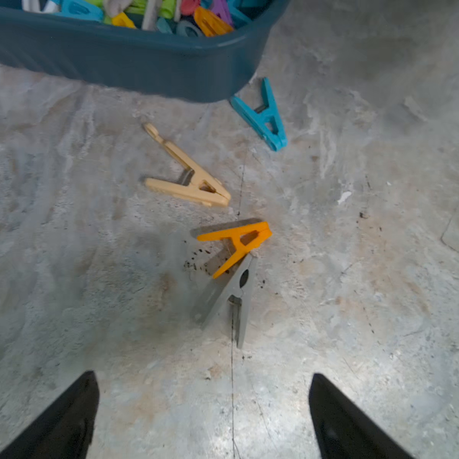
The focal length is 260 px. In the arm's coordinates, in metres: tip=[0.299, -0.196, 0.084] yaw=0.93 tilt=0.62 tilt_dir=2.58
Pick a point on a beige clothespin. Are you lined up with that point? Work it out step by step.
Beige clothespin: at (204, 190)
Going straight down, the gripper lands at: (210, 332)
Gap right in the picture ≈ -0.003 m
Gap up in the picture ≈ 0.090 m
Picture right, in the arm's axes = (cos(yaw), sin(yaw)) = (cos(0.93), sin(0.93)) = (0.598, 0.802)
Picture up, in the arm's axes = (-sin(yaw), cos(yaw)) = (-0.802, 0.598)
Move = gap right * picture right + gap up * picture up = -0.003 * (0.598, 0.802) + 0.090 * (-0.802, 0.598) = (-0.074, 0.051) m
Target = tip + move = (0.299, -0.196) + (-0.074, 0.051) = (0.225, -0.145) m
Length of the move = sqrt((-0.074)^2 + 0.051^2) = 0.090 m
Lined up (within 0.02 m)? 0.090 >= 0.02, so no
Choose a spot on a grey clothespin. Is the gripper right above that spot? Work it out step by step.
Grey clothespin: at (237, 290)
Going straight down, the gripper lands at: (210, 332)
Gap right in the picture ≈ 0.017 m
Gap up in the picture ≈ 0.027 m
Picture right, in the arm's axes = (cos(yaw), sin(yaw)) = (cos(0.93), sin(0.93)) = (0.598, 0.802)
Picture up, in the arm's axes = (-sin(yaw), cos(yaw)) = (-0.802, 0.598)
Move = gap right * picture right + gap up * picture up = 0.017 * (0.598, 0.802) + 0.027 * (-0.802, 0.598) = (-0.011, 0.030) m
Target = tip + move = (0.299, -0.196) + (-0.011, 0.030) = (0.288, -0.166) m
Length of the move = sqrt((-0.011)^2 + 0.030^2) = 0.032 m
Lined up (within 0.02 m)? 0.032 >= 0.02, so no
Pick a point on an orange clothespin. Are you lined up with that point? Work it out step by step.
Orange clothespin: at (260, 228)
Going straight down, the gripper lands at: (210, 332)
Gap right in the picture ≈ 0.034 m
Gap up in the picture ≈ 0.064 m
Picture right, in the arm's axes = (cos(yaw), sin(yaw)) = (cos(0.93), sin(0.93)) = (0.598, 0.802)
Picture up, in the arm's axes = (-sin(yaw), cos(yaw)) = (-0.802, 0.598)
Move = gap right * picture right + gap up * picture up = 0.034 * (0.598, 0.802) + 0.064 * (-0.802, 0.598) = (-0.031, 0.066) m
Target = tip + move = (0.299, -0.196) + (-0.031, 0.066) = (0.268, -0.130) m
Length of the move = sqrt((-0.031)^2 + 0.066^2) = 0.073 m
Lined up (within 0.02 m)? 0.073 >= 0.02, so no
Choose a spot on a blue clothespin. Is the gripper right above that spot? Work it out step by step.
Blue clothespin: at (260, 117)
Going straight down, the gripper lands at: (210, 332)
Gap right in the picture ≈ 0.036 m
Gap up in the picture ≈ 0.137 m
Picture right, in the arm's axes = (cos(yaw), sin(yaw)) = (cos(0.93), sin(0.93)) = (0.598, 0.802)
Picture up, in the arm's axes = (-sin(yaw), cos(yaw)) = (-0.802, 0.598)
Move = gap right * picture right + gap up * picture up = 0.036 * (0.598, 0.802) + 0.137 * (-0.802, 0.598) = (-0.088, 0.111) m
Target = tip + move = (0.299, -0.196) + (-0.088, 0.111) = (0.211, -0.085) m
Length of the move = sqrt((-0.088)^2 + 0.111^2) = 0.142 m
Lined up (within 0.02 m)? 0.142 >= 0.02, so no
